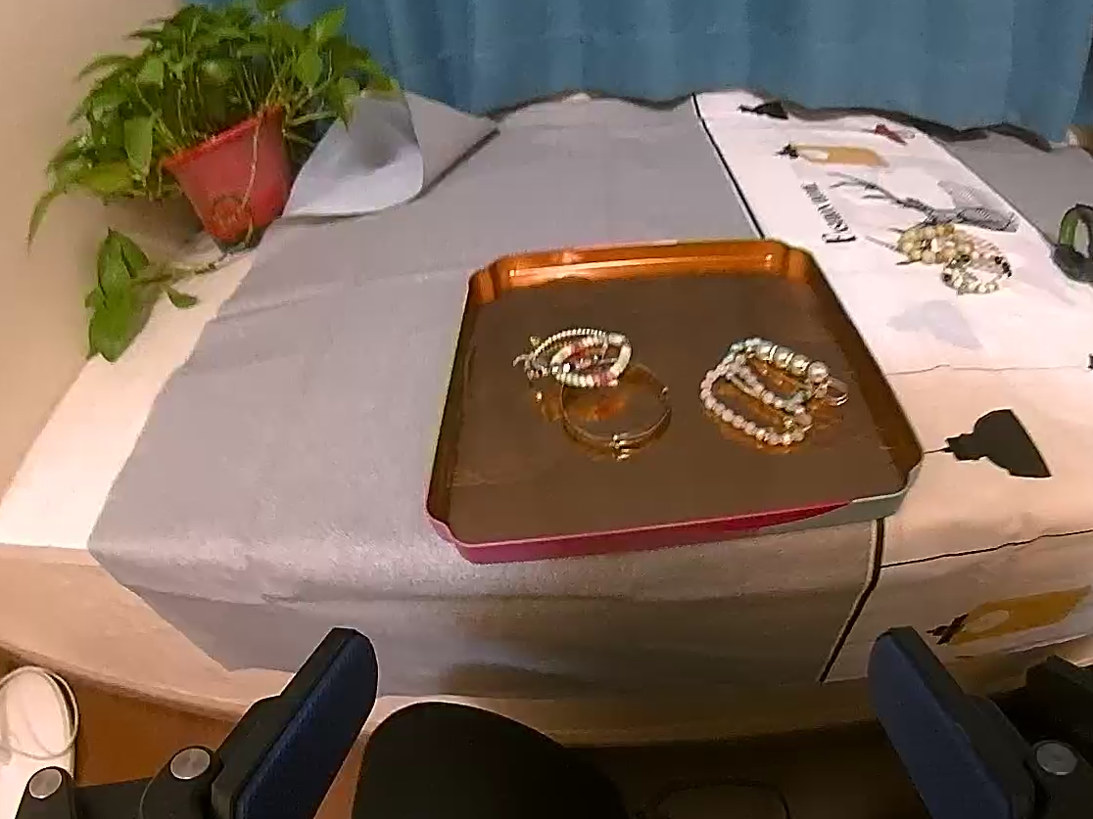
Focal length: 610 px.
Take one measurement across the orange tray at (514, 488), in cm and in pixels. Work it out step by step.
True span: about 25.4 cm
Opposite edges: (443, 414), (879, 373)
Span in the image = sqrt((879 - 443)^2 + (414 - 373)^2) = 438 px
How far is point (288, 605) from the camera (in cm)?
30.9
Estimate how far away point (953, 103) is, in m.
0.60
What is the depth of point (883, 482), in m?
0.29
